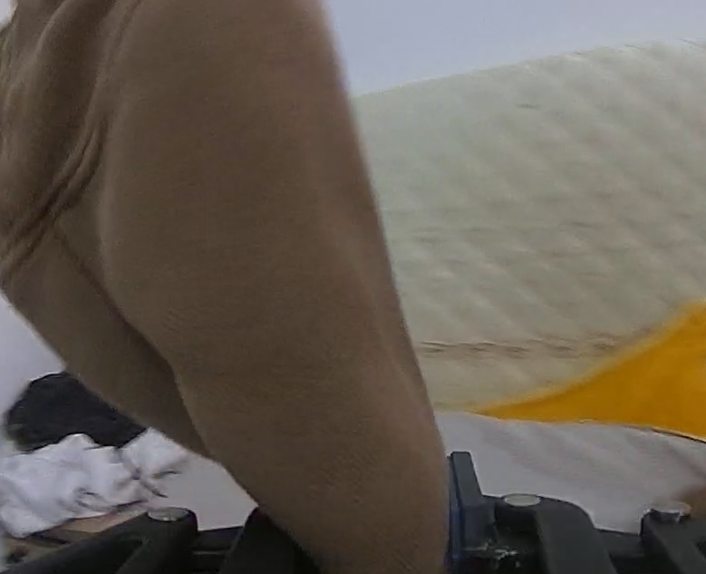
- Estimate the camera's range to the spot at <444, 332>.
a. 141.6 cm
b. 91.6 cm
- b.
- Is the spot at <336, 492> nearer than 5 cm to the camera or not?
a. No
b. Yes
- a.
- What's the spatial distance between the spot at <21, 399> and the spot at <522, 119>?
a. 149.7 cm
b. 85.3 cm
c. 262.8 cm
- b.
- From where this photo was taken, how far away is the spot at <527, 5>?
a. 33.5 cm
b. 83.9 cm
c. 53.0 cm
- b.
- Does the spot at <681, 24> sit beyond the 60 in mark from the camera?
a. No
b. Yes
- a.
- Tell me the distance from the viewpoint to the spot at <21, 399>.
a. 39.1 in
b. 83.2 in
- a.
